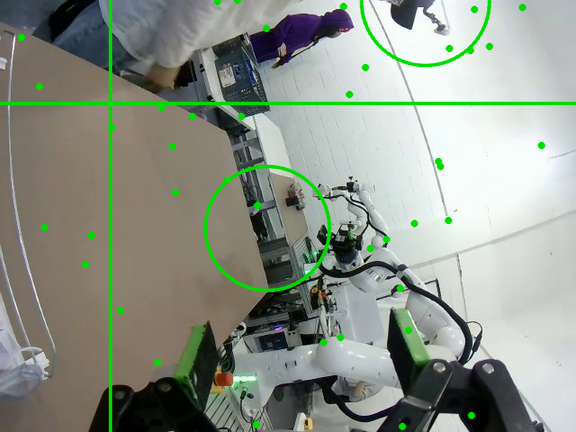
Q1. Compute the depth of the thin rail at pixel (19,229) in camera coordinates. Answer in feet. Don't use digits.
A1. One foot

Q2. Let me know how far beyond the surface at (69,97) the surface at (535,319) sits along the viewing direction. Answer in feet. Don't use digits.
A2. Nine feet

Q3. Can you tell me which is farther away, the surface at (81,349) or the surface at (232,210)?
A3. The surface at (232,210)

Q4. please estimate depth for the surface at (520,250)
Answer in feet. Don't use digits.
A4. Eleven feet

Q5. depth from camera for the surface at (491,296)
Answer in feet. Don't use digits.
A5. Twelve feet

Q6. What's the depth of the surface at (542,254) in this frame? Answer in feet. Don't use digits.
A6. Eleven feet

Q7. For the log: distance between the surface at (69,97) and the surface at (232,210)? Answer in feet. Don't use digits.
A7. Two feet

